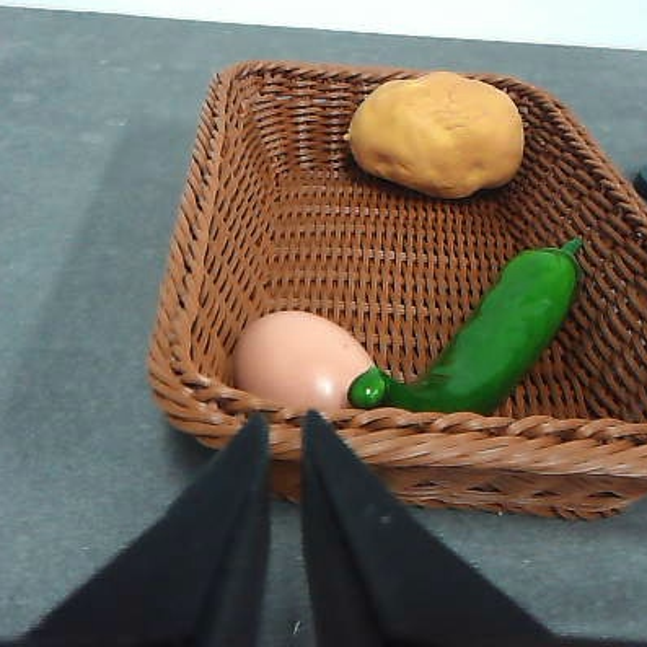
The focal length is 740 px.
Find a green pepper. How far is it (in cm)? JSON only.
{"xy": [494, 330], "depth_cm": 28.1}
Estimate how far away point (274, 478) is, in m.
0.232
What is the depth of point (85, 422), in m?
0.276
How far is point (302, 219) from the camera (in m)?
0.396
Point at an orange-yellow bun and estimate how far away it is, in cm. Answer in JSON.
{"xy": [437, 134], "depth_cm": 37.8}
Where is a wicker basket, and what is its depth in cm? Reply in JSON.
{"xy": [242, 224], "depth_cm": 33.4}
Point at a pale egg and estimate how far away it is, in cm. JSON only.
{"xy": [299, 360], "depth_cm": 24.2}
